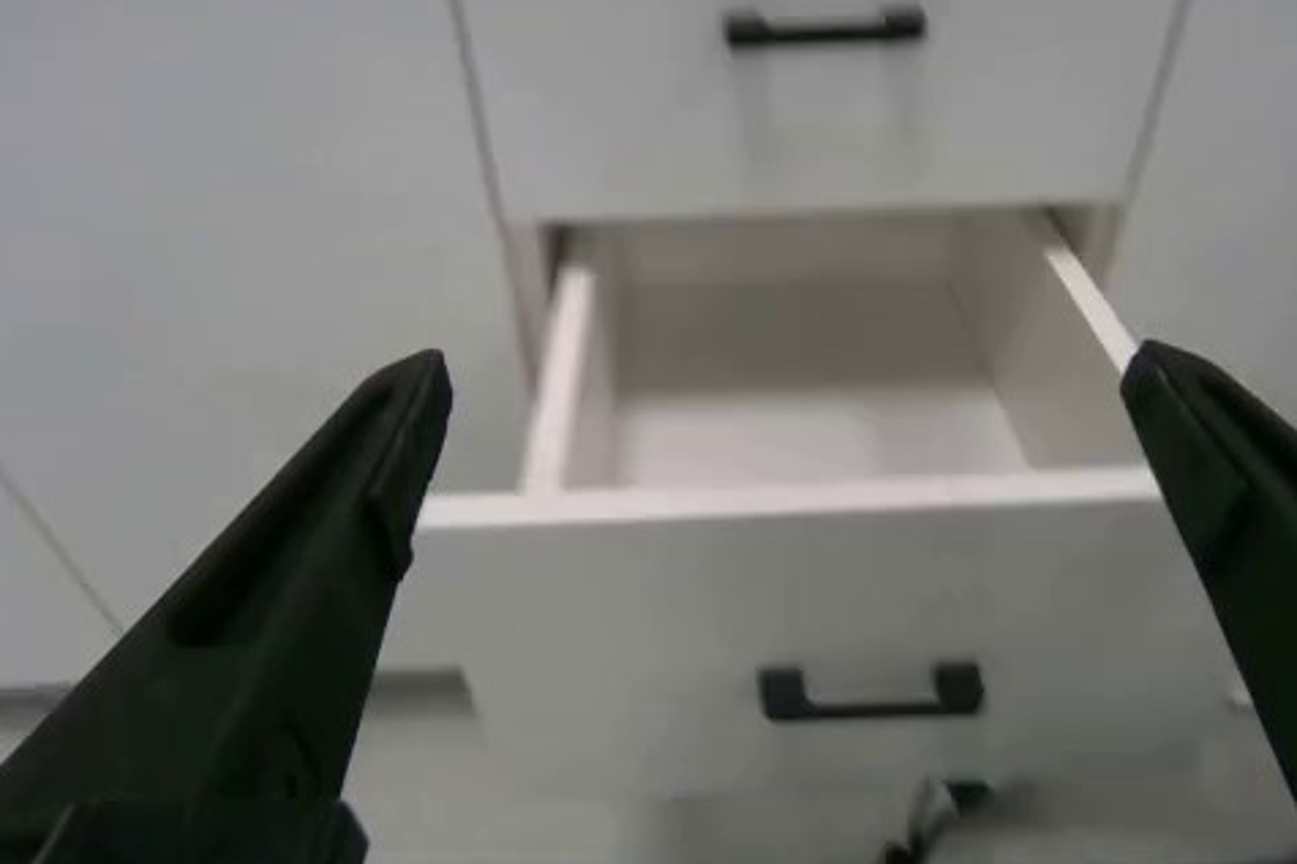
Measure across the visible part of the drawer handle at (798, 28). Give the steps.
True size ≈ 10.2 cm
Endpoints: (726, 31), (925, 25)
Size in pixels = √((925 - 726)² + (31 - 25)²) = 199 px
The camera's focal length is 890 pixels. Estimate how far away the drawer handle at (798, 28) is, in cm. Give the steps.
Distance = focal length × true size / size in pixels = 890 × 10.2 / 199 = 45.6 cm
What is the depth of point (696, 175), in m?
0.51
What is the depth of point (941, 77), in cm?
48.6
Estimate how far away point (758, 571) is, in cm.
35.1
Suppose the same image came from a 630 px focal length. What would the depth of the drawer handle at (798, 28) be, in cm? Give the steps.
Distance = focal length × true size / size in pixels = 630 × 10.2 / 199 = 32.3 cm
